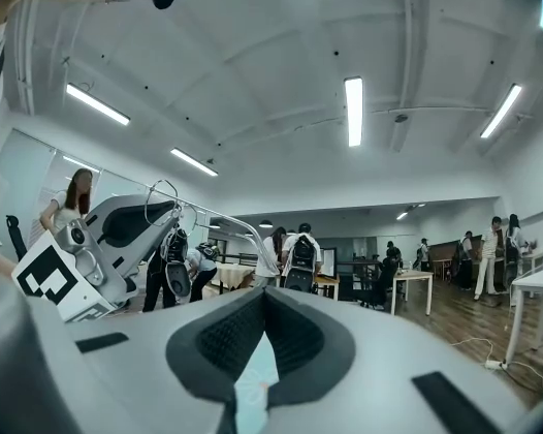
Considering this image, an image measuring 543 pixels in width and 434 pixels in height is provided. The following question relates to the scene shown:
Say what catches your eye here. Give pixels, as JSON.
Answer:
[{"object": "glasses", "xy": [162, 204]}]

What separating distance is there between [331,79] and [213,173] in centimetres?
294.8

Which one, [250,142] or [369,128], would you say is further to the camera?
[250,142]

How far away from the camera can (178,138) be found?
10.624 ft

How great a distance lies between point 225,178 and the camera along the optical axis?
4723mm

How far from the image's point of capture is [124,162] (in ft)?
8.672

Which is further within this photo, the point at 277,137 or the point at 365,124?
the point at 277,137

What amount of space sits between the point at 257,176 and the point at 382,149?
317.0 centimetres

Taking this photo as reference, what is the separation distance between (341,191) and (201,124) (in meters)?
3.369

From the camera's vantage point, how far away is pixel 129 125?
2560 mm

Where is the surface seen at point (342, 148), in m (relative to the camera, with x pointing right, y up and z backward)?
(1.656, 1.587, -3.281)

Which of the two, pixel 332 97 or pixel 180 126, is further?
pixel 180 126

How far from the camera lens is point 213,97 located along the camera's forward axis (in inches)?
88.96

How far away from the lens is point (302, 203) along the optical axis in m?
3.566

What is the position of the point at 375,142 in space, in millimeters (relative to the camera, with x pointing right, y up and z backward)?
(2220, 1573, -2784)

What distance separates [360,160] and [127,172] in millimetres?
5360

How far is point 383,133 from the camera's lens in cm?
251.6

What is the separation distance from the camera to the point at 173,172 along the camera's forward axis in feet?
12.334
